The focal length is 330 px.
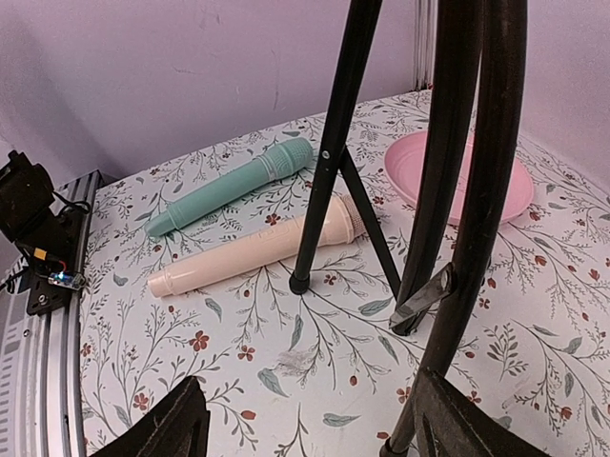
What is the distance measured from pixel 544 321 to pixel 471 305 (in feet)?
0.708

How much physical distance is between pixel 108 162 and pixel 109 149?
28 mm

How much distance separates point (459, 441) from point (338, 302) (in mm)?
222

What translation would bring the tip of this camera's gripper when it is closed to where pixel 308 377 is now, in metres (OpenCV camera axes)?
(0.000, 0.066, 0.142)

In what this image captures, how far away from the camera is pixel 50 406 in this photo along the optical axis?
0.211 metres

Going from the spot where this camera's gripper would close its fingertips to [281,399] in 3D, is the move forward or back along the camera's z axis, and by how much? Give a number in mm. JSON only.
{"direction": "forward", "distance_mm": 130}

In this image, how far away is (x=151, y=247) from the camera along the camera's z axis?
358 millimetres

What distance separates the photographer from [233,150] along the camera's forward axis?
0.502m

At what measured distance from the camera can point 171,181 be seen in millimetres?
458

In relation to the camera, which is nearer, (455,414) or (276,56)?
(455,414)

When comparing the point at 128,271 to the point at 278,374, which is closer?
the point at 278,374

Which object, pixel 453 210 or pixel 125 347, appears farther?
pixel 453 210

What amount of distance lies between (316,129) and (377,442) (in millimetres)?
458

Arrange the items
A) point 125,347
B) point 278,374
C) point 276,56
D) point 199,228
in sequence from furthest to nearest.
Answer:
point 276,56 → point 199,228 → point 125,347 → point 278,374

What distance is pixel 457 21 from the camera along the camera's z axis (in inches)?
3.70

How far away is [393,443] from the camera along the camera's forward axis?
0.163 m

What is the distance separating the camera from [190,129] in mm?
566

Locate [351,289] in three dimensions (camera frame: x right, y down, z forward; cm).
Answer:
(4.1, 5.8, 29.2)

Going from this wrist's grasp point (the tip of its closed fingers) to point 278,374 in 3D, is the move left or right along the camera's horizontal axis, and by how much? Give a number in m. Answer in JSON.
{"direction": "left", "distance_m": 0.023}

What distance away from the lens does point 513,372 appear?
0.685 ft

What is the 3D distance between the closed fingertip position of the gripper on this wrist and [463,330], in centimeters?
6.4

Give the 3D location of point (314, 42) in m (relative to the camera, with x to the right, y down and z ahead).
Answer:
(0.015, -0.352, 0.552)

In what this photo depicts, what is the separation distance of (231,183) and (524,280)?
348 mm

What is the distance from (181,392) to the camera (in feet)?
0.262

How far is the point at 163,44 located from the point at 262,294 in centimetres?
44.7

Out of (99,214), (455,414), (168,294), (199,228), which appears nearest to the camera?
(455,414)

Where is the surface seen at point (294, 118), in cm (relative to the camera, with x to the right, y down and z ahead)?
(-2.3, -22.1, 64.1)
